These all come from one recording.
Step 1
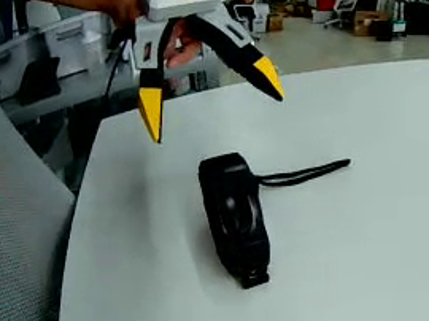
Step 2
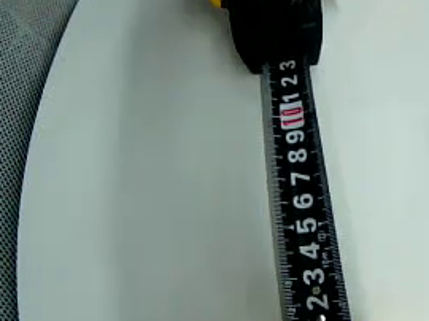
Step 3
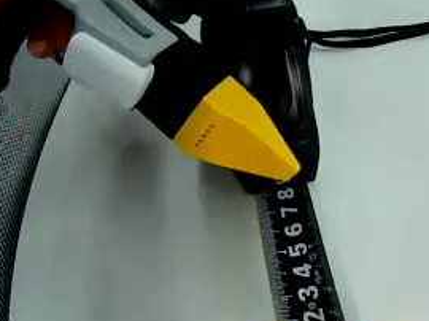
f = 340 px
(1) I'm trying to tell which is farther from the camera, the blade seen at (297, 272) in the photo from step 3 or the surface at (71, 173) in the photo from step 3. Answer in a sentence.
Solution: That would be the surface at (71, 173) in the photo from step 3.
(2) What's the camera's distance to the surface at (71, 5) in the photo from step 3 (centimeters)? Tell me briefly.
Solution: About 10.7 cm.
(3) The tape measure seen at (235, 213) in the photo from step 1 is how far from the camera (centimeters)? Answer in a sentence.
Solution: The camera is 25.7 cm from the tape measure seen at (235, 213) in the photo from step 1.
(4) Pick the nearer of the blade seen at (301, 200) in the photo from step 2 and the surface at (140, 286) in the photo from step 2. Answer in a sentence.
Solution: I'd say the blade seen at (301, 200) in the photo from step 2.
